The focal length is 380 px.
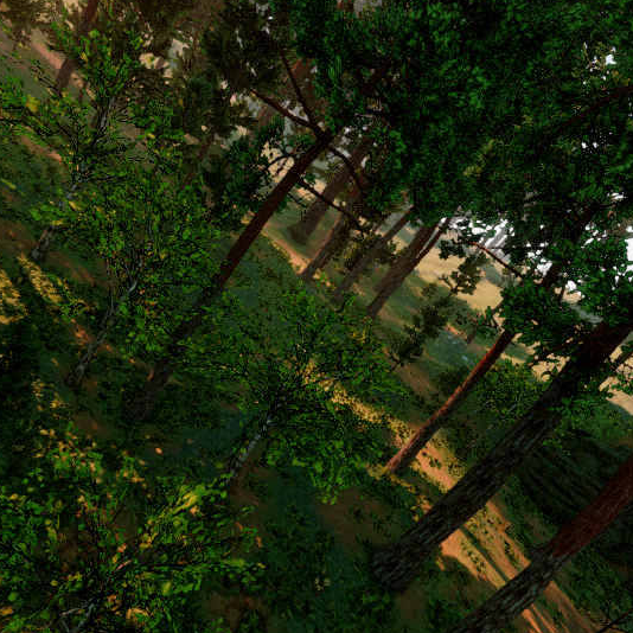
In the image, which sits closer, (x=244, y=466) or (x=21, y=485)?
(x=21, y=485)

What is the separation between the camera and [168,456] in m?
12.8

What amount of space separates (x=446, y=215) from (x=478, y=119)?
297cm

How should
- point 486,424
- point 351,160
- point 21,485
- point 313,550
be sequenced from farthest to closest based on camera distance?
1. point 351,160
2. point 486,424
3. point 313,550
4. point 21,485

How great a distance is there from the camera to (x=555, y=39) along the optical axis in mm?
8846

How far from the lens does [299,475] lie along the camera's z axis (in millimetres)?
14892

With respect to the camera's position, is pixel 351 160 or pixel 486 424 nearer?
pixel 486 424

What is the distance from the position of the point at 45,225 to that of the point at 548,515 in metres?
35.7

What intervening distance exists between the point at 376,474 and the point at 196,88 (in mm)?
26959

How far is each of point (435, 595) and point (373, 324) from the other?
2456cm

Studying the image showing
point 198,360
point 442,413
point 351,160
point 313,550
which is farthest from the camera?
point 351,160

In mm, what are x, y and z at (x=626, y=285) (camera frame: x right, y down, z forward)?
(6490, -649, 8174)

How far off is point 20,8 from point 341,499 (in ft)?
136

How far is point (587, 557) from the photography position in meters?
24.5

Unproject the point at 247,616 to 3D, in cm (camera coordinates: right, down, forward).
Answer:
(-180, 774, 953)

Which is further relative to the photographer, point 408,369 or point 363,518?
point 408,369

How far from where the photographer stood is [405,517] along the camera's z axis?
15478 millimetres

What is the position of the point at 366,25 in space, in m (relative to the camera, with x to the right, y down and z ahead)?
(1.58, -9.25, 12.34)

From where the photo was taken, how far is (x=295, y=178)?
1225 cm

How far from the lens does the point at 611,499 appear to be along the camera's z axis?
784 cm

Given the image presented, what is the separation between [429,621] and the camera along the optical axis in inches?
468

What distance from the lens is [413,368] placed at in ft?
110

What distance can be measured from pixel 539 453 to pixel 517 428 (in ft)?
73.1
